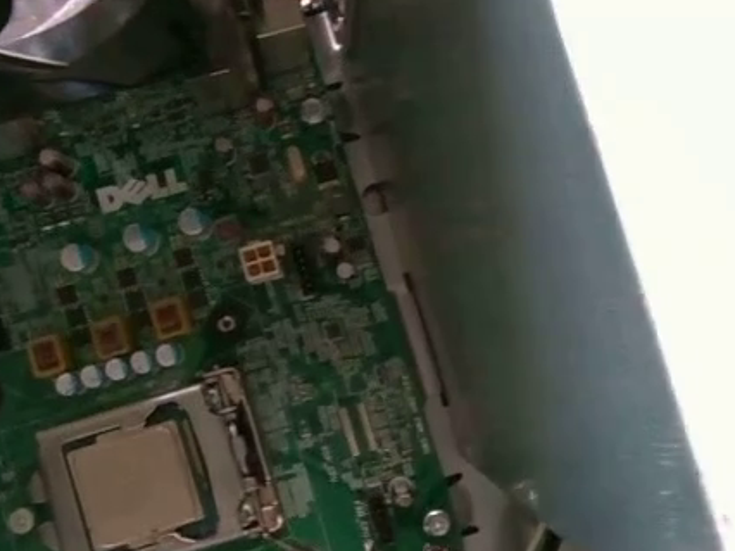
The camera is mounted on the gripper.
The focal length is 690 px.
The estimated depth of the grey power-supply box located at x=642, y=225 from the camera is 7.2 centimetres.
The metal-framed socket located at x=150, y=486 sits 19.5 centimetres from the camera.
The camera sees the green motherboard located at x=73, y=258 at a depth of 19.8 centimetres.
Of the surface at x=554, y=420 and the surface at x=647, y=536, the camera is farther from the surface at x=554, y=420.
